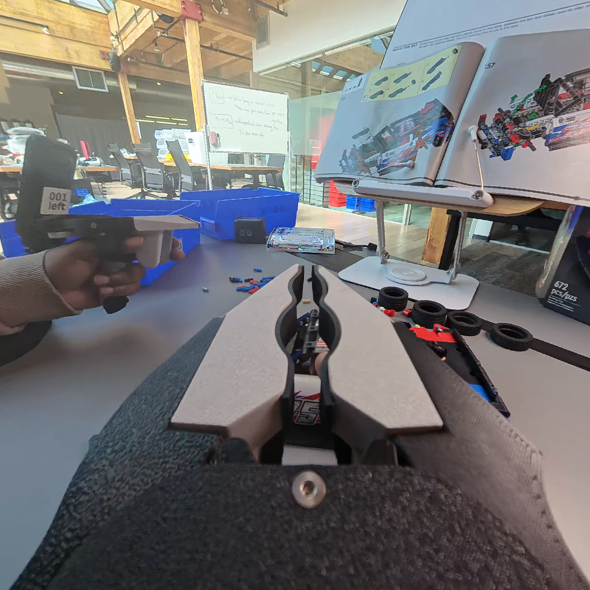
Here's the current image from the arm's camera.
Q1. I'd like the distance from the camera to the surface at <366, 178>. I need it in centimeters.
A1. 46 centimeters

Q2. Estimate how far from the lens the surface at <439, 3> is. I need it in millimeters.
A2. 430 millimeters

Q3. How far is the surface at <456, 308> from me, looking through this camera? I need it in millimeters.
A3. 409 millimeters

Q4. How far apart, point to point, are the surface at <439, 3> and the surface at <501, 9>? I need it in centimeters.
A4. 11 centimeters

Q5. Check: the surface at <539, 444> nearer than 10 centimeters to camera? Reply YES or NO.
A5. NO

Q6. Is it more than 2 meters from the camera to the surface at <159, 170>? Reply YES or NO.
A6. YES

